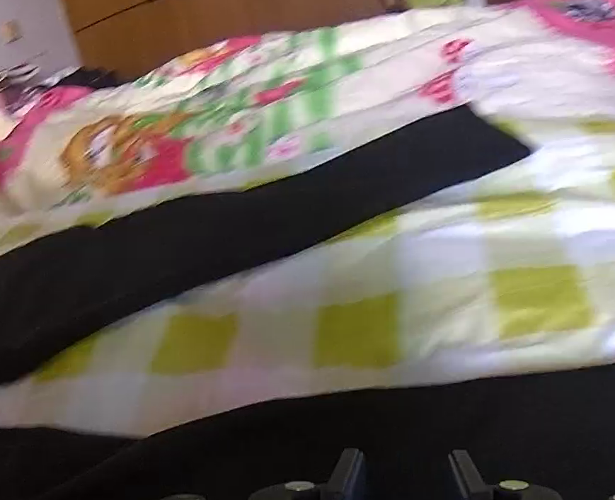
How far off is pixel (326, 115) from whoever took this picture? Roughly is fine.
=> roughly 63 cm
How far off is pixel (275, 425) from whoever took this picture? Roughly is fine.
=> roughly 25 cm
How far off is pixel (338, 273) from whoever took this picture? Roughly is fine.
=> roughly 36 cm
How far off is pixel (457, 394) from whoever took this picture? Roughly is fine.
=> roughly 24 cm
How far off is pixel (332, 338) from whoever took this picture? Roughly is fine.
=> roughly 31 cm
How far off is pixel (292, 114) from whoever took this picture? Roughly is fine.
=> roughly 65 cm
